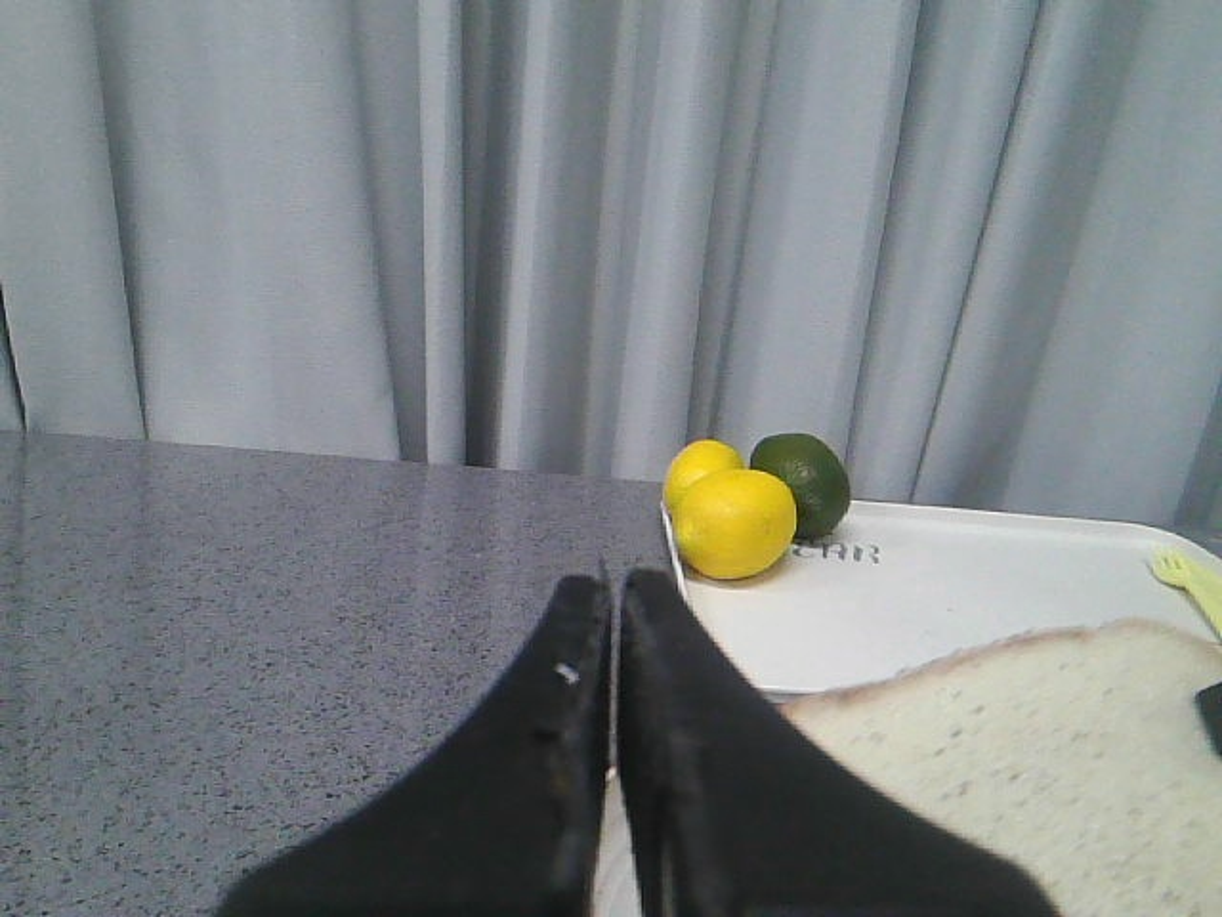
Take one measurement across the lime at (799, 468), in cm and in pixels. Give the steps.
Actual size ≈ 7.3 cm
Opposite edges: (779, 434), (834, 528)
Size in pixels = sqrt((834 - 779)^2 + (528 - 434)^2) = 109 px
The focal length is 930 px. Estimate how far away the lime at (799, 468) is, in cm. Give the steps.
Distance = focal length * actual size / size in pixels = 930 * 7.3 / 109 = 62.3 cm
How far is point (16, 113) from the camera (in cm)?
64.9
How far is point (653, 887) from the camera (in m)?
0.079
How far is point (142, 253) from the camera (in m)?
0.707
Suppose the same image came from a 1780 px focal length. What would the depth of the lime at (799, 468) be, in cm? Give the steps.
Distance = focal length * actual size / size in pixels = 1780 * 7.3 / 109 = 119.2 cm
